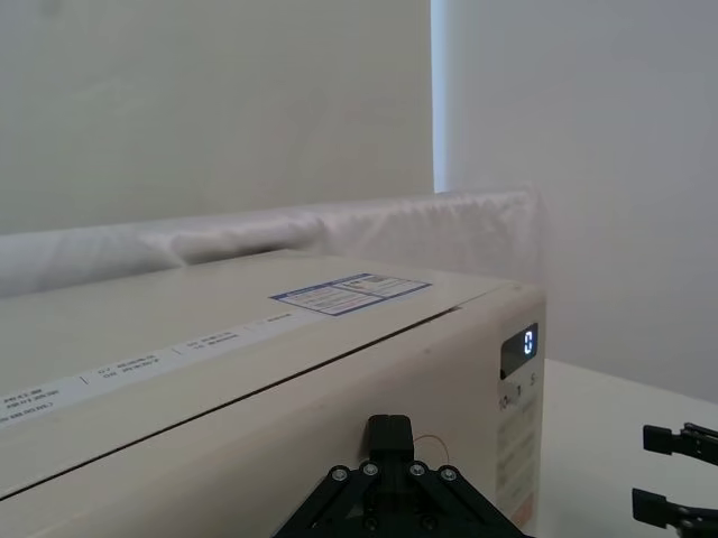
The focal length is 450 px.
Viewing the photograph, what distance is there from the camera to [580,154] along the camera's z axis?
79.5cm

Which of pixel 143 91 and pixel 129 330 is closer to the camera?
pixel 129 330

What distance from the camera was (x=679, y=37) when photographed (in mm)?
667

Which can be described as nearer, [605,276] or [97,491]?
[97,491]

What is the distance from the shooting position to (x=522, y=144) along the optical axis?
2.829 ft

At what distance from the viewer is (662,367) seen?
773 millimetres

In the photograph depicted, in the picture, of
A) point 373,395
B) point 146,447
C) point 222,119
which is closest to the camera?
point 146,447

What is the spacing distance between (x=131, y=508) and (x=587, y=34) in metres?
0.901

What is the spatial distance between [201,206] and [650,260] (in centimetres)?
72.6

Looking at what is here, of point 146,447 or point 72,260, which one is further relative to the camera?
point 72,260

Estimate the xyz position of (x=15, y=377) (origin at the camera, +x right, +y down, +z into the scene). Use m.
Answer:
(-0.145, 0.045, 0.184)

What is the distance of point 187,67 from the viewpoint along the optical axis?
1.788 feet

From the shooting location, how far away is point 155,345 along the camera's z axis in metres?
0.209

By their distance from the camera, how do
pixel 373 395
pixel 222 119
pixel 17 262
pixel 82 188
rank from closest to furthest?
pixel 373 395 → pixel 17 262 → pixel 82 188 → pixel 222 119

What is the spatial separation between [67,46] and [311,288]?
38.6cm

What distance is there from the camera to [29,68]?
0.429m

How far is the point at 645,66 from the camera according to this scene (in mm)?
703

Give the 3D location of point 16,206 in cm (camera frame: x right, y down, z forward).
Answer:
(-34.1, -6.1, 43.4)

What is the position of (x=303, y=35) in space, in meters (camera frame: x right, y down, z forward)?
(-0.090, -0.355, 0.671)

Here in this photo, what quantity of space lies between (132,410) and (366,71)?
74.3 centimetres

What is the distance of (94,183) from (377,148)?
49.0cm

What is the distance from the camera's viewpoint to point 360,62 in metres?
0.768
